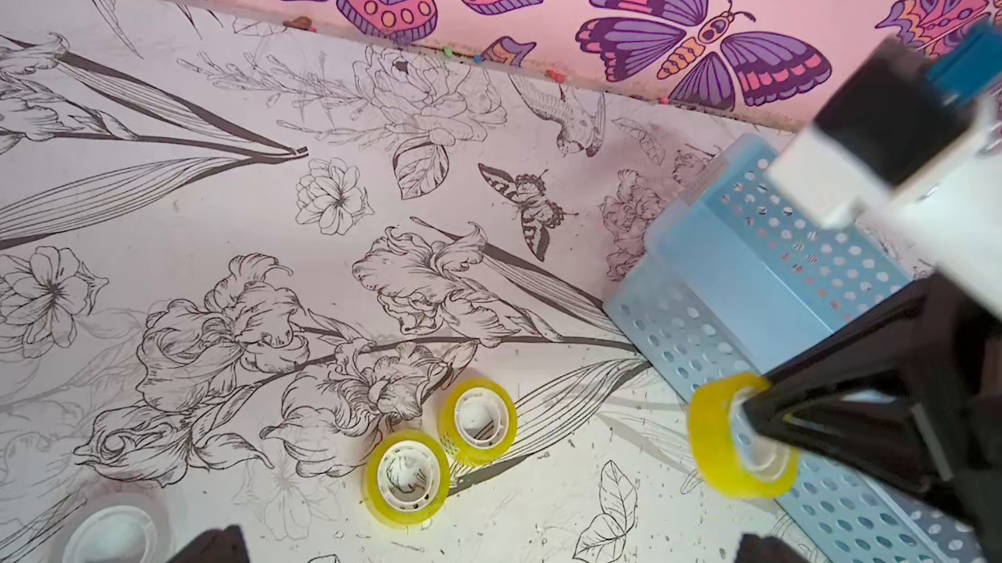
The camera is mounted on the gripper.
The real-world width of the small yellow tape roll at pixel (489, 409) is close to 4.9 centimeters.
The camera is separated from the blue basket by 48.8 centimeters.
